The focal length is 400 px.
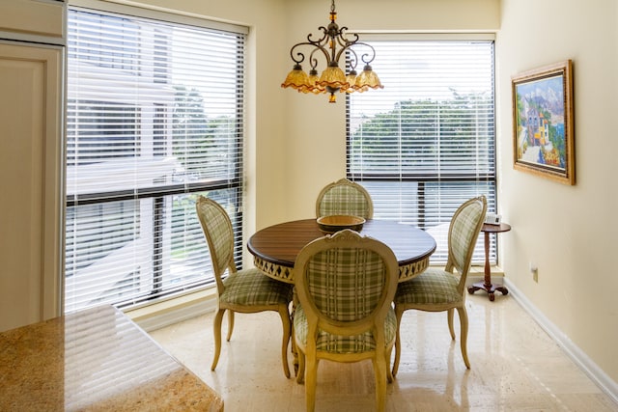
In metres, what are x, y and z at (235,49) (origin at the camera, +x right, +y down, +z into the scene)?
(-0.66, -1.40, 3.57)

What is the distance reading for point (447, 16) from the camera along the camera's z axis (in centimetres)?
373

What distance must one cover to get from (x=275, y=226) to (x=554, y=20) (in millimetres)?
2424

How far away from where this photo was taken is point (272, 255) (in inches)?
86.7

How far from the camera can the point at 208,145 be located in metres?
3.44

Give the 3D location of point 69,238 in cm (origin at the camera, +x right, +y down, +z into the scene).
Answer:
(-164, 22, 273)

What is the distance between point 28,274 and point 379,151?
10.3 ft

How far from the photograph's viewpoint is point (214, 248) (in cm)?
239

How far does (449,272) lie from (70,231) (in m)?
2.62

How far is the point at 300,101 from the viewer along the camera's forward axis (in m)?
3.84

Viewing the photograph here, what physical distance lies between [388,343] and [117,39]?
2.73 metres

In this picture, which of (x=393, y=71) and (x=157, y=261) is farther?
(x=393, y=71)

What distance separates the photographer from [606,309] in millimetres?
2262

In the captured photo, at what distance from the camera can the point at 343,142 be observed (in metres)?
3.88

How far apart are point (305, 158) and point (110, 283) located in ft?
6.55

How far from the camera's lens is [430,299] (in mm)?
2334

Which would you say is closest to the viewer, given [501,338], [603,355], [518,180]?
[603,355]

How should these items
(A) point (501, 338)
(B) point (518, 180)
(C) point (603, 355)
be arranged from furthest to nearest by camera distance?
(B) point (518, 180), (A) point (501, 338), (C) point (603, 355)

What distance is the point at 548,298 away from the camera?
9.71ft

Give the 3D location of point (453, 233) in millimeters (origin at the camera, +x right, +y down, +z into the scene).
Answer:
(955, 185, 2641)

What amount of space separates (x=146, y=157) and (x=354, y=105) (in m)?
2.00

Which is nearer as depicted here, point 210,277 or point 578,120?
point 578,120

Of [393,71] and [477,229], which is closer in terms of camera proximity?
[477,229]
